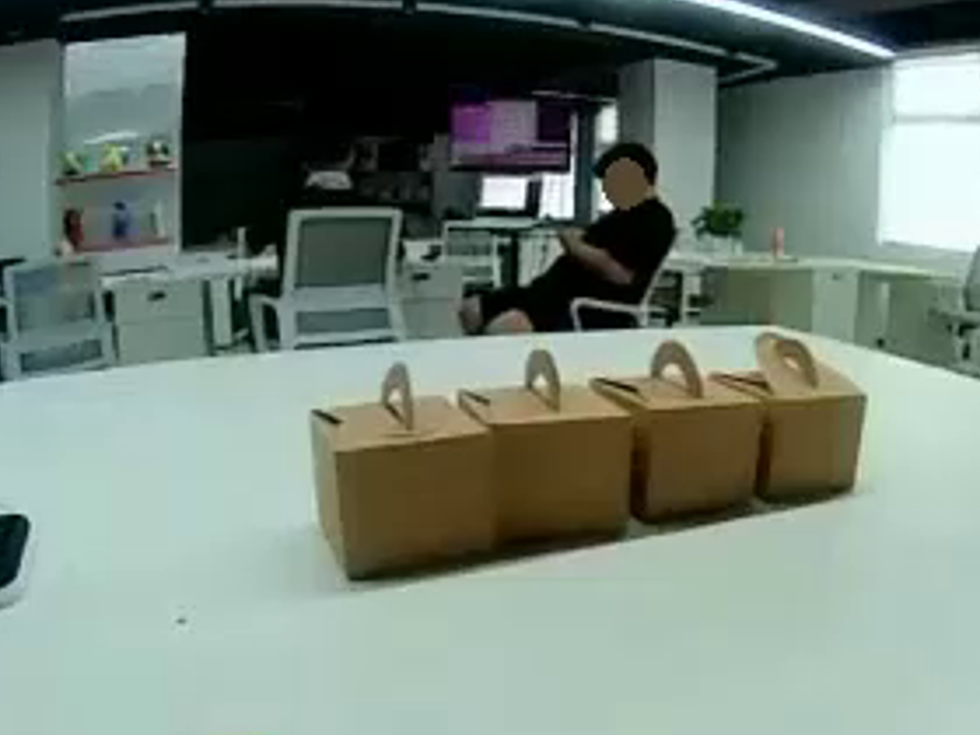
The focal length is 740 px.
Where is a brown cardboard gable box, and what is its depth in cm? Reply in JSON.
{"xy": [561, 439], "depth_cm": 46.6}
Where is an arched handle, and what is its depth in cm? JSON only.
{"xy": [670, 351], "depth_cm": 54.3}
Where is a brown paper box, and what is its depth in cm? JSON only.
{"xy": [694, 421], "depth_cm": 50.6}
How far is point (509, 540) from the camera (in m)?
0.474
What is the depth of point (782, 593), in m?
0.416
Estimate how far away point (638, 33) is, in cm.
537.3
